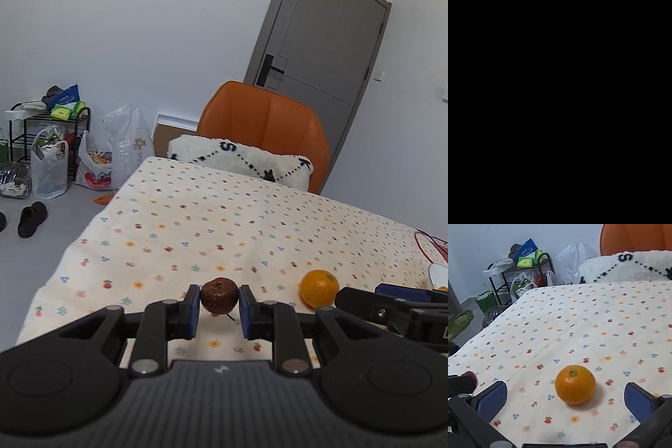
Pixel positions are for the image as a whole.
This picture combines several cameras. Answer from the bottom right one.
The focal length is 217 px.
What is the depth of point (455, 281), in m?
2.491
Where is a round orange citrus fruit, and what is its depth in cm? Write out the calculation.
Pixel: (575, 384)
Endpoints: (554, 385), (596, 385)
Apparent span = 596 - 554 = 42 px
Real span: about 3.9 cm
Depth = focal length * real span / apparent span = 217 * 3.9 / 42 = 20.1 cm
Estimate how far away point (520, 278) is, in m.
1.918
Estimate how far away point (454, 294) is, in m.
2.516
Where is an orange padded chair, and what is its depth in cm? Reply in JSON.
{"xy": [664, 225], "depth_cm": 67.8}
